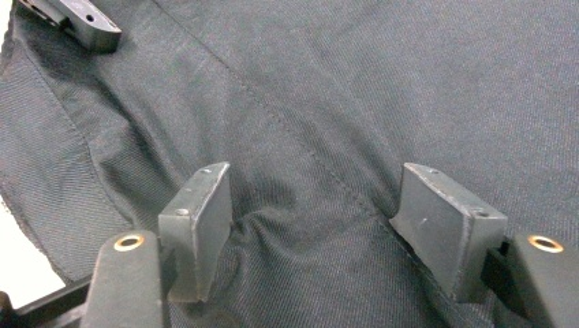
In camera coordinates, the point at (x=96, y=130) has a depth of 11.2 cm.
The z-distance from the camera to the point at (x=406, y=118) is 12.2 cm.
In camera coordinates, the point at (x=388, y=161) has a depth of 10.7 cm.
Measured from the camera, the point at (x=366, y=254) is 9.8 cm away.
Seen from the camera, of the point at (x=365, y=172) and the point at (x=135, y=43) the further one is the point at (x=135, y=43).
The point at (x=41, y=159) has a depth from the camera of 10.2 cm.
